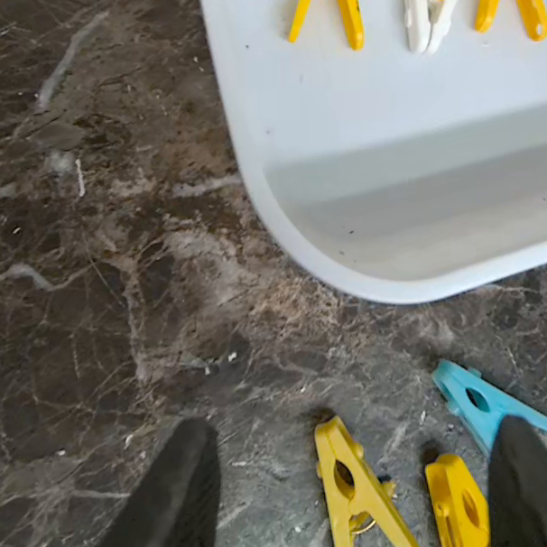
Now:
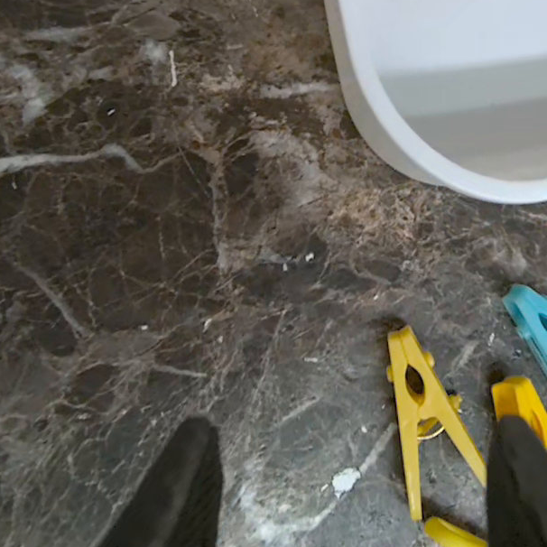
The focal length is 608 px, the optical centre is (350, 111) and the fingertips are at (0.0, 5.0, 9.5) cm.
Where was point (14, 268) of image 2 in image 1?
out of view
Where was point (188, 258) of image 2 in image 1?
[105, 374]
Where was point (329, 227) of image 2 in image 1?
[251, 323]
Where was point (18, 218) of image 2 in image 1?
out of view
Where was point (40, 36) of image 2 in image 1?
out of view
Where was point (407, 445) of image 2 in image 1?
[340, 543]
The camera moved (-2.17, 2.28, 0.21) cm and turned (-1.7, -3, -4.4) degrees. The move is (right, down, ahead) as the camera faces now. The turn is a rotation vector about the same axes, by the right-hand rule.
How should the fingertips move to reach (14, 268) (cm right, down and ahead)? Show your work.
In image 1: out of view, so can't triangulate
Estimated depth ≈ 19.4 cm
Right of the camera ≈ -10.7 cm
Down from the camera ≈ 4.7 cm
From the fingertips = (right, down, depth) - fingertips = (-10.7, 4.7, 19.4) - (0.0, 5.0, 9.5) = (-10.7, -0.3, 9.9) cm
Between the fingers? no
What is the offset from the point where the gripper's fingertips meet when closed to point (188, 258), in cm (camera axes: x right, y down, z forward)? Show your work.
In image 1: (105, 374)
Lens distortion: small, but non-square pixels can throw off triangulation
Estimated depth ≈ 20.6 cm
Right of the camera ≈ -5.5 cm
Down from the camera ≈ 4.7 cm
From the fingertips = (right, down, depth) - fingertips = (-5.5, 4.7, 20.6) - (0.0, 5.0, 9.5) = (-5.5, -0.3, 11.1) cm
Between the fingers? no
